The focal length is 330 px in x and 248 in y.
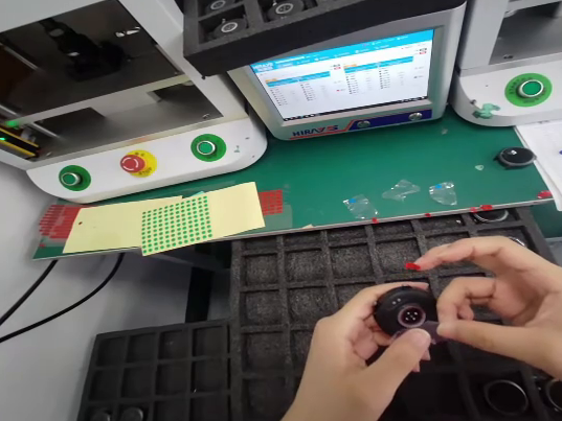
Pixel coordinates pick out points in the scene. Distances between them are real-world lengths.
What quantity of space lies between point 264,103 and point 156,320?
0.807 metres

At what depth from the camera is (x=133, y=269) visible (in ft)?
2.909

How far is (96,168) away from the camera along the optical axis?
1.997 feet

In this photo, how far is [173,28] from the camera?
1.161 ft

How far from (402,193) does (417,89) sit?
0.637ft

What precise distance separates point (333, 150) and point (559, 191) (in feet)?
1.058

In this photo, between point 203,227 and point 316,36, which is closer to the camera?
point 316,36

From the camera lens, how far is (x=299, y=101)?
1.514 ft

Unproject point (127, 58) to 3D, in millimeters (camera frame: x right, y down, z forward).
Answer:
(-246, -327, 542)

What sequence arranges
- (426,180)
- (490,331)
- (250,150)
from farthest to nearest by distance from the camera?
(250,150) > (426,180) > (490,331)

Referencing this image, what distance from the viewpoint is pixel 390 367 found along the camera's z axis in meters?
0.187

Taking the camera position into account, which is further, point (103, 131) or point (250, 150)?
point (103, 131)

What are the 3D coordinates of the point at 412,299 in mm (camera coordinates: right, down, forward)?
(86, 76, 217)

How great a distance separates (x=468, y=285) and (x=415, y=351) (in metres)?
0.068

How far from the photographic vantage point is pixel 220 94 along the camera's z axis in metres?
0.462

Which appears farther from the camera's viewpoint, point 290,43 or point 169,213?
point 169,213

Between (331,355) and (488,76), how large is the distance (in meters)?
0.488

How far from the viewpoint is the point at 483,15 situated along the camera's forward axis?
0.330 metres

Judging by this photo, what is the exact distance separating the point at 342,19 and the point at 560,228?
930mm

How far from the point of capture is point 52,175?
2.074 feet

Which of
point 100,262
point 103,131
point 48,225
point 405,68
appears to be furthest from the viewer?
point 100,262

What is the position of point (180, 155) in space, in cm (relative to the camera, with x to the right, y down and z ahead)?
(-16.3, -12.2, 56.1)

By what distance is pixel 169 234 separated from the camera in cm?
56.7
